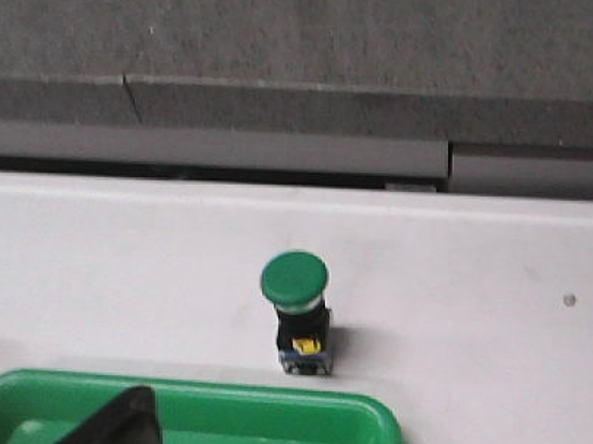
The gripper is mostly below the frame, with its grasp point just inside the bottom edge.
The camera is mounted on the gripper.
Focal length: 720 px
Looking at the gripper, is the green button at <297, 302> off to its left or its right?
I'm going with left.

Give me the range from the camera to the green button at <297, 302>.
It's roughly 392 mm from the lens.

